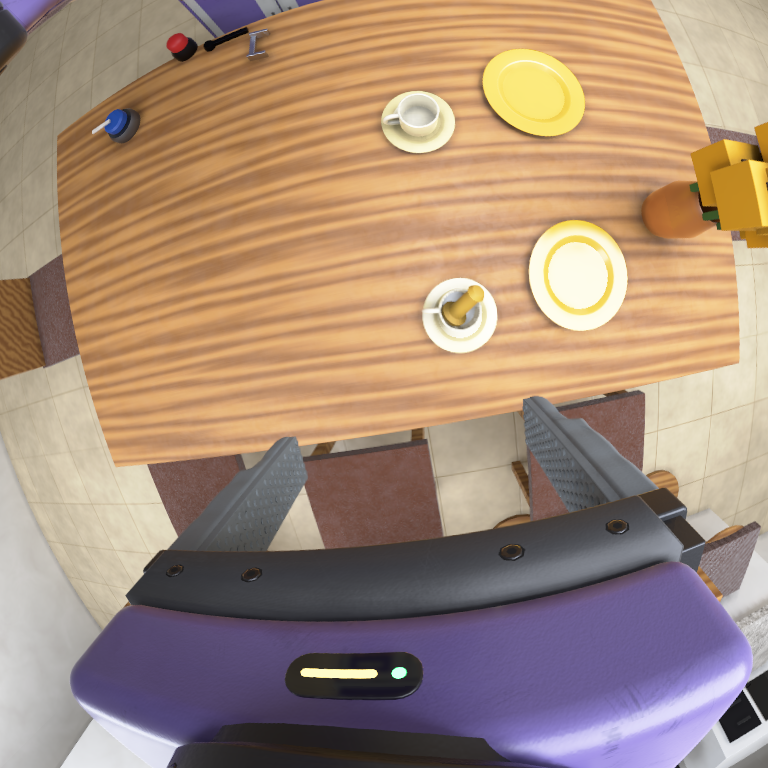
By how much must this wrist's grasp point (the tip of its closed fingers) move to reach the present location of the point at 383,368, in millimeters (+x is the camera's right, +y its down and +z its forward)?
(-14, -64, 713)

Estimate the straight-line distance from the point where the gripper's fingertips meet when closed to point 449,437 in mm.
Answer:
1605

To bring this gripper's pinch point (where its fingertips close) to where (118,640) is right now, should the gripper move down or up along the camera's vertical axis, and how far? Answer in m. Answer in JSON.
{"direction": "down", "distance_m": 0.019}

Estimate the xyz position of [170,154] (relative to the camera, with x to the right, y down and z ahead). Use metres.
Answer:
(-0.578, -0.621, 0.803)

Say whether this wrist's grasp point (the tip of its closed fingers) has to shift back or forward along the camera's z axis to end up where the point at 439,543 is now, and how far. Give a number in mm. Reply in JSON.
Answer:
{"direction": "back", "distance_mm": 114}

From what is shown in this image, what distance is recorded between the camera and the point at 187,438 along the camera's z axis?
99.5 cm

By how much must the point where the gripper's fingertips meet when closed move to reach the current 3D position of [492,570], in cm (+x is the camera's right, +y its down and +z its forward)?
(0.5, 0.4, -12.5)

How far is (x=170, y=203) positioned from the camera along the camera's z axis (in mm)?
837

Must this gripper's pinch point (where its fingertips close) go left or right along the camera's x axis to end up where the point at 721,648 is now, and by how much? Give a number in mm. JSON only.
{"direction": "right", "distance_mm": 29}

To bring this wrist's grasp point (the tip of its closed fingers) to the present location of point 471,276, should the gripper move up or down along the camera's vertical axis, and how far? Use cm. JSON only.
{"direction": "up", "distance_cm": 26.9}

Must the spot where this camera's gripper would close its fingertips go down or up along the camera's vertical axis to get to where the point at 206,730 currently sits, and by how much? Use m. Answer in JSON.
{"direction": "down", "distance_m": 0.019}

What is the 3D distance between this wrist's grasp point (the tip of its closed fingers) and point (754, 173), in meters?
0.625

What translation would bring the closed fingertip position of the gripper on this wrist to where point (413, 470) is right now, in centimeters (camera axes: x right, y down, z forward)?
(8.7, 26.5, 109.6)

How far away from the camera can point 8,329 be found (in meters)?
1.119

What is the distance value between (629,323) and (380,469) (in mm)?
897

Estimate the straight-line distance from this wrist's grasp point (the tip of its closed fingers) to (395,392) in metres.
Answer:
0.725

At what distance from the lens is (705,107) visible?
1177mm

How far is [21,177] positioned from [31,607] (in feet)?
11.299

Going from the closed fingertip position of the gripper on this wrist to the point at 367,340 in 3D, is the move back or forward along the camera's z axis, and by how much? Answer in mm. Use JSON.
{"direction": "forward", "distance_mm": 700}

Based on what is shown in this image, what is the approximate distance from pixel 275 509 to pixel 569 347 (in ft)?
2.822
